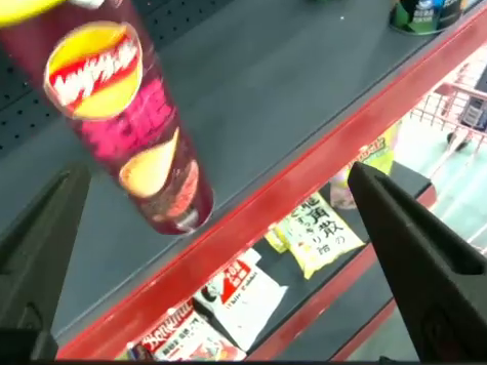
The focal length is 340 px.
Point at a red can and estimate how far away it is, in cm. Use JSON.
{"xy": [75, 39], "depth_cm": 14.9}
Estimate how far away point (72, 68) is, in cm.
15.7
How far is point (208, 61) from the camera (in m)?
0.434
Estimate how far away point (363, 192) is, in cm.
11.8
